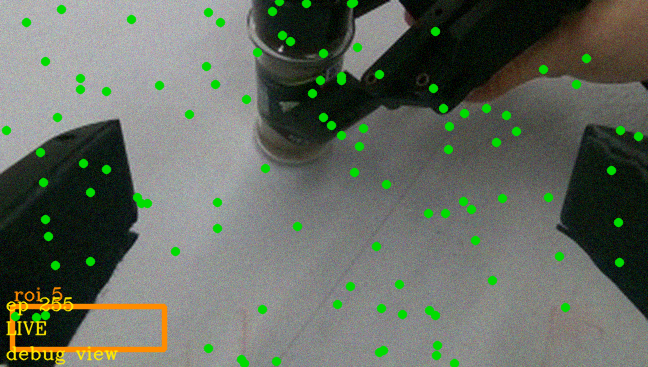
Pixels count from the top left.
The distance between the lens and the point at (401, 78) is 16.1 centimeters.
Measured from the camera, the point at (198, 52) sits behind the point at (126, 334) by 8.2 centimeters.
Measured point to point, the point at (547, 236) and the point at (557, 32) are 10.6 centimeters apart.
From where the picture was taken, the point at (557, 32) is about 15.7 centimeters away.
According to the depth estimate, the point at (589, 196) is 8.2 centimeters from the camera.
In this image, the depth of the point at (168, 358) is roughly 17.5 centimeters.
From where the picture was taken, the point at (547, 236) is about 21.9 centimeters away.
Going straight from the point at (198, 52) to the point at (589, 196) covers 23.4 centimeters.
